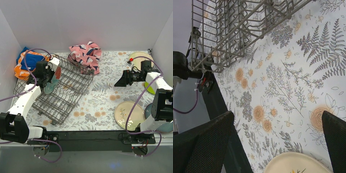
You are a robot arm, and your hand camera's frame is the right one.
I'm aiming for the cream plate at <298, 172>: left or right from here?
Right, that's it.
